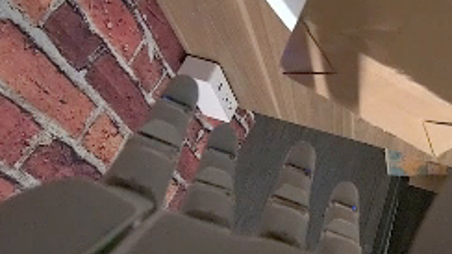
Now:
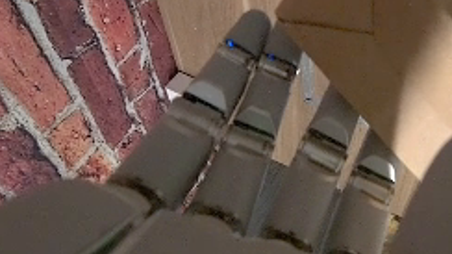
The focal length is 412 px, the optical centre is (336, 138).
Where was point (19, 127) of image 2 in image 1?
[55, 139]
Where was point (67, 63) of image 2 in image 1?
[84, 73]
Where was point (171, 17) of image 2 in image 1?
[169, 6]
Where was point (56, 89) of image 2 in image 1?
[79, 99]
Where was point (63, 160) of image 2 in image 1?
[100, 158]
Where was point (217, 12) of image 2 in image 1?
out of view
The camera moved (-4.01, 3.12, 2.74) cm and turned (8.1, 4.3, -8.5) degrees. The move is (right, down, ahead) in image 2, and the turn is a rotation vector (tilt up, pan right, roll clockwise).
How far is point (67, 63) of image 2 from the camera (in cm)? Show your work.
In image 1: (84, 73)
Lens distortion: small, but non-square pixels can throw off triangulation
Depth ~ 54.8 cm
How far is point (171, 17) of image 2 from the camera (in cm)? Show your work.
In image 1: (169, 6)
Lens distortion: small, but non-square pixels can throw off triangulation
Depth ~ 67.3 cm
